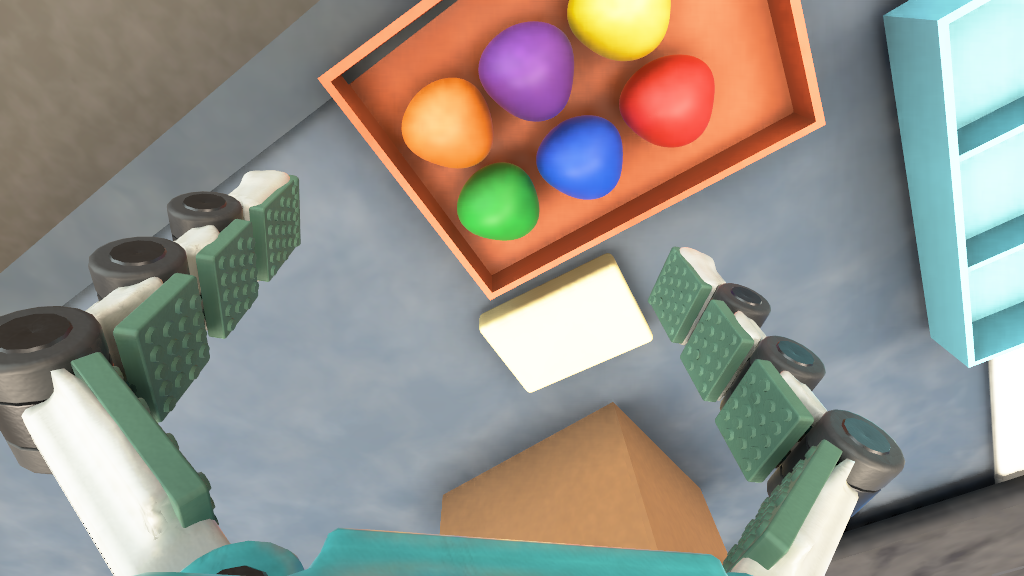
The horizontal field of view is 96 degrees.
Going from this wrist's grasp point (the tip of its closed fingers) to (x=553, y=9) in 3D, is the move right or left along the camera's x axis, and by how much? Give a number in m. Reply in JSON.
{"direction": "right", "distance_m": 0.021}

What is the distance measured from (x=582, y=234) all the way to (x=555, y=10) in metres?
0.087

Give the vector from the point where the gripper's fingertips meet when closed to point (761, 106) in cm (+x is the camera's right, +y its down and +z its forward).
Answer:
(10.6, -5.8, 3.7)

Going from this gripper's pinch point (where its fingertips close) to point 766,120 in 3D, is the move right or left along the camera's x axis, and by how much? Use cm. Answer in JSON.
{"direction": "right", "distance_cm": 11.0}

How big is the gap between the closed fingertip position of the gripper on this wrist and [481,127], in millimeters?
44

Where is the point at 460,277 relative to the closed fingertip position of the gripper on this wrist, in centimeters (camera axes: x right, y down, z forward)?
(-1.8, 0.9, 7.8)

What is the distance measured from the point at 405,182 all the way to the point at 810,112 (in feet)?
0.512

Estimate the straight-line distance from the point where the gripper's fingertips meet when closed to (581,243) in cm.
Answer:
6.4

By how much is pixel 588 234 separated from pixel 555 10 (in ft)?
0.283

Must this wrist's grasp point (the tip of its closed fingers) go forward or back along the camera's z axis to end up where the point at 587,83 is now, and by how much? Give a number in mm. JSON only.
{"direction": "forward", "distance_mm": 29}

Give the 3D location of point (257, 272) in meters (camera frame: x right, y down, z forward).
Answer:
(-0.063, -0.004, 0.115)

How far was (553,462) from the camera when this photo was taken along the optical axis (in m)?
0.279

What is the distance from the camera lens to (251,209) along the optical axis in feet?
0.373

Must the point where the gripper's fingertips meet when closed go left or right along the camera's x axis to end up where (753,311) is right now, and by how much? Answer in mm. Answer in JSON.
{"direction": "right", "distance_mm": 72}

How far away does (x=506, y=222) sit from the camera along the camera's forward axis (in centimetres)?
17.5

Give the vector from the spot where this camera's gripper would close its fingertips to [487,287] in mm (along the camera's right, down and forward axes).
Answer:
(-4, 14, 60)

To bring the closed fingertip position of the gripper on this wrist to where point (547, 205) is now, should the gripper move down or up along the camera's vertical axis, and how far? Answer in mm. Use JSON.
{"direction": "up", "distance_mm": 22}

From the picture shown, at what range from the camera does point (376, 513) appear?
333 mm

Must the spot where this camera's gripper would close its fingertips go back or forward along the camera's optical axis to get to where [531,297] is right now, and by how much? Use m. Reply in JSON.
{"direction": "forward", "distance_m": 0.076}

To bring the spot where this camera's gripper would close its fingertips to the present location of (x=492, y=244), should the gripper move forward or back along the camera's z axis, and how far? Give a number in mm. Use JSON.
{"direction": "forward", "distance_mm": 65}
